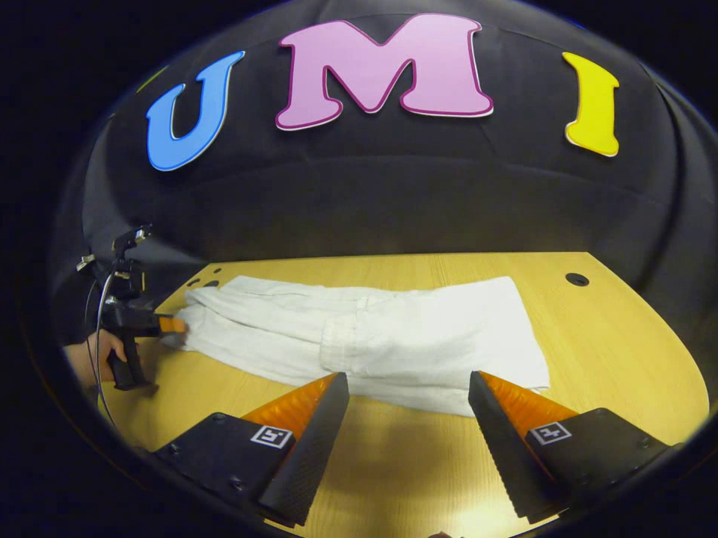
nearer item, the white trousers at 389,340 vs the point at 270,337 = The white trousers at 389,340
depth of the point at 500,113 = 27.5 cm
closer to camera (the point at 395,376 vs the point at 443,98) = The point at 395,376
